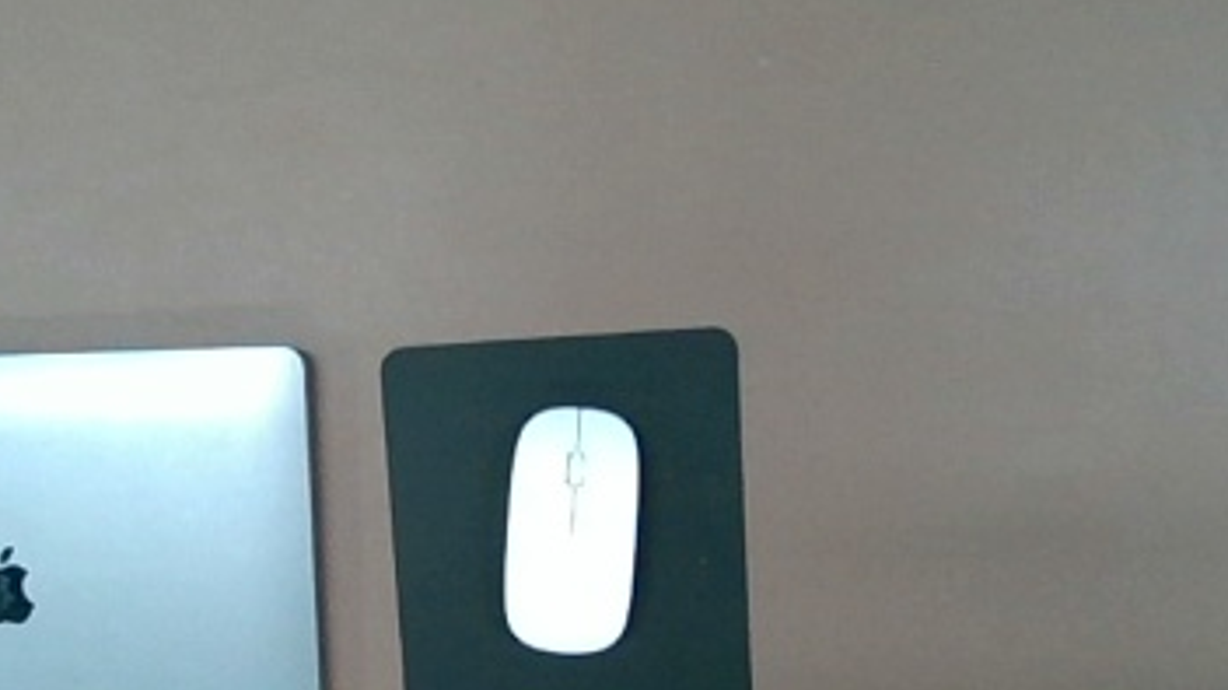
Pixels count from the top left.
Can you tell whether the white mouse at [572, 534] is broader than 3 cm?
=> Yes.
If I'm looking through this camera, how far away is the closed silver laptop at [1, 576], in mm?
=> 645 mm.
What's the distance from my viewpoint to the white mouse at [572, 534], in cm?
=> 62.0 cm.
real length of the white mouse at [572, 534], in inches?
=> 4.4 in.
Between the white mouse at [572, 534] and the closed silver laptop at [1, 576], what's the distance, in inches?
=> 10.7 in.
